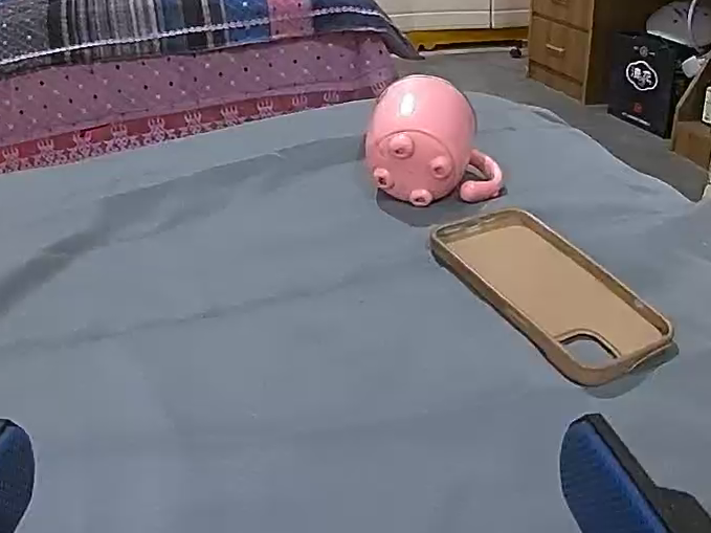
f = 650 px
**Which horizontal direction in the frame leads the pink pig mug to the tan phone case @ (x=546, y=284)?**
right

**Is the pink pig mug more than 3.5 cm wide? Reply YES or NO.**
YES

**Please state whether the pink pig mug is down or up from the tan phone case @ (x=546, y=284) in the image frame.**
up

